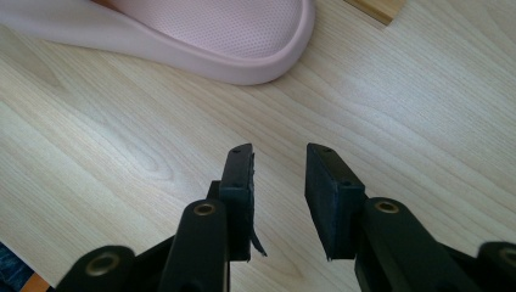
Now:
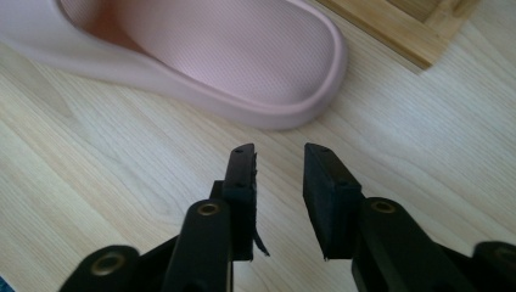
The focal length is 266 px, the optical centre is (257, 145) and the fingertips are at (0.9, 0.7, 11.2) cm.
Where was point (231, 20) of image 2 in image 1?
out of view
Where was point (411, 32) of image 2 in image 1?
out of view
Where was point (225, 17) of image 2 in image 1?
out of view
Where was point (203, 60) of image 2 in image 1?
[182, 19]
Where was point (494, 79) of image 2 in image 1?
[449, 31]
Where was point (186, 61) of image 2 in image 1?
[166, 22]
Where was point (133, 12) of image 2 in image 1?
out of view
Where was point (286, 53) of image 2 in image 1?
[258, 8]
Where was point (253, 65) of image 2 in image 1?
[228, 21]
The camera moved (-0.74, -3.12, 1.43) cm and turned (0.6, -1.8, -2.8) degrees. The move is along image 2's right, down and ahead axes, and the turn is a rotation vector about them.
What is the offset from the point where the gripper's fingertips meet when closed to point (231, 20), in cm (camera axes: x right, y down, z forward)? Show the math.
In image 1: out of view, so can't triangulate
Estimated depth ~ 16.4 cm
Right of the camera = (x - centre x) * depth / focal length = (231 - 257) * 16.4 / 266 = -1.6 cm
Down from the camera = (y - centre y) * depth / focal length = (20 - 145) * 16.4 / 266 = -7.7 cm
Offset = (right, down, depth) - fingertips = (-1.6, -7.7, 16.4) - (0.9, 0.7, 11.2) = (-2.5, -8.4, 5.2) cm
Is that point where the fingertips would close? no
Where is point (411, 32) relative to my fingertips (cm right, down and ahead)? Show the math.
In image 1: out of view, so can't triangulate
Estimated depth ~ 17.4 cm
Right of the camera ~ 10.2 cm
Down from the camera ~ -7.5 cm
Offset = (right, down, depth) - fingertips = (10.2, -7.5, 17.4) - (0.9, 0.7, 11.2) = (9.3, -8.2, 6.2) cm
Is that point where the fingertips would close? no
